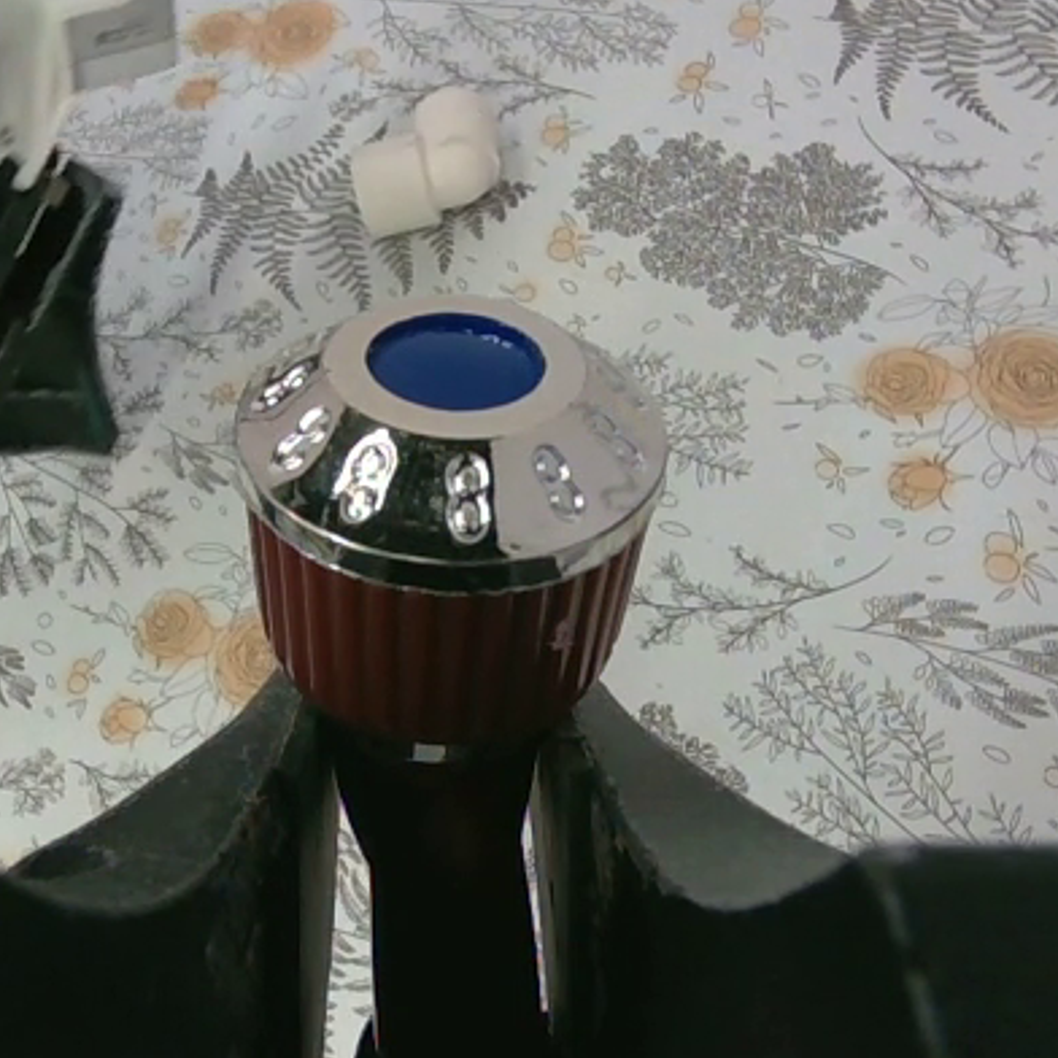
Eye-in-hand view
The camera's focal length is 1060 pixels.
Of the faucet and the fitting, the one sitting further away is the fitting.
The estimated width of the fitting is 3.9 cm.
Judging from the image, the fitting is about 7.0 cm long.
